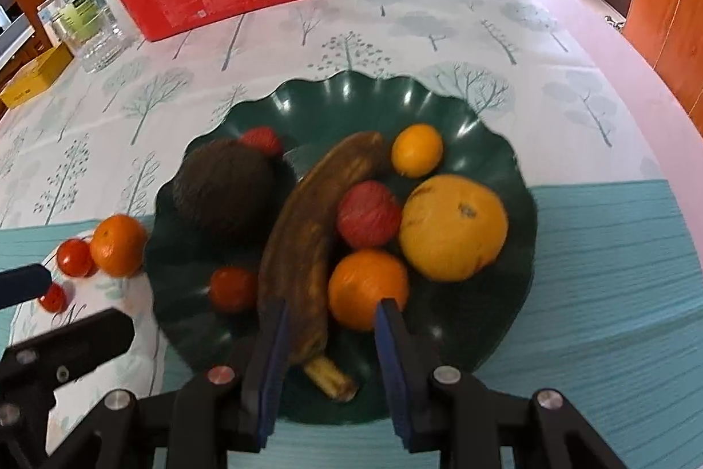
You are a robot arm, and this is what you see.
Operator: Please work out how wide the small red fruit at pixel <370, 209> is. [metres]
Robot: ~0.032 metres
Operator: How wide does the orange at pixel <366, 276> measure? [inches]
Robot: ~1.5 inches
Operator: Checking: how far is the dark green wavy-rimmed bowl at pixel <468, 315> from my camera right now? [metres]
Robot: ~0.158 metres
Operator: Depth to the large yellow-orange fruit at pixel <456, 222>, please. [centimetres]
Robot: ~15.1 centimetres
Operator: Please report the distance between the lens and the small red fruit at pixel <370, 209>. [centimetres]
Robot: ~16.6 centimetres
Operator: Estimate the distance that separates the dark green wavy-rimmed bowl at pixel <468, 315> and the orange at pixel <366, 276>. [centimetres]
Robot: ~5.5 centimetres
